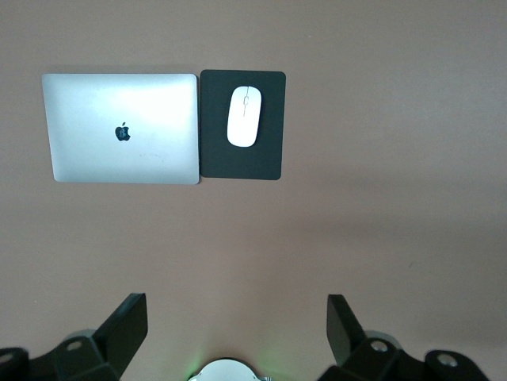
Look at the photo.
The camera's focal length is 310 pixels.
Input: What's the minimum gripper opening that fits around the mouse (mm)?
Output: 58
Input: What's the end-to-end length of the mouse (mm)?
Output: 113
